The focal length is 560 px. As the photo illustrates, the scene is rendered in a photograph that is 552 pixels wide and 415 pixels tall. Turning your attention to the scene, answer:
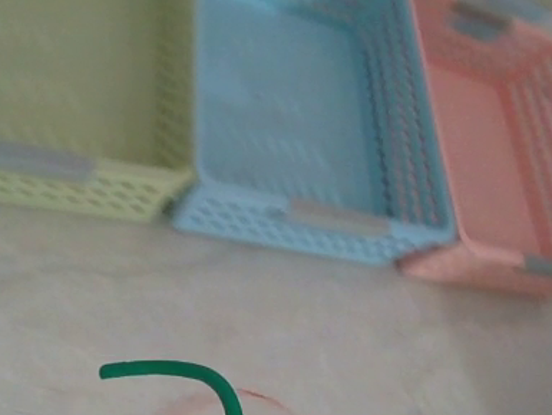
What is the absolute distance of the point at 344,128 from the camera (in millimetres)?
547

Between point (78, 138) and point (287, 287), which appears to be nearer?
point (78, 138)

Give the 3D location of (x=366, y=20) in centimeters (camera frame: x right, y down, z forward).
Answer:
(9.0, -18.7, 59.2)

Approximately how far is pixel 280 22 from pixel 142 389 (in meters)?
0.385

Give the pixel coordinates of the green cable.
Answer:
(159, 368)

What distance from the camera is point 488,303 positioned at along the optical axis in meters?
0.534

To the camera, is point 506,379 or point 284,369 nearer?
point 284,369

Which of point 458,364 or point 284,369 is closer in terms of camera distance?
point 284,369

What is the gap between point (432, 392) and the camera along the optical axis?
45.7 cm

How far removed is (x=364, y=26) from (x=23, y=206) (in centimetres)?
38.8

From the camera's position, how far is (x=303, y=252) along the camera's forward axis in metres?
0.457

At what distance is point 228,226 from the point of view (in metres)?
0.408

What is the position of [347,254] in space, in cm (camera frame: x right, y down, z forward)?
(5.8, 3.9, 46.5)

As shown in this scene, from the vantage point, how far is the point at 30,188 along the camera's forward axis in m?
0.346

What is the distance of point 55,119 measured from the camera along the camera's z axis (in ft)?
1.342

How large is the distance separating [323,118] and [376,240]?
0.155 meters

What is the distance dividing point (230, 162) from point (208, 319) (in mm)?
135

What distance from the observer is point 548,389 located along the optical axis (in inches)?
20.48
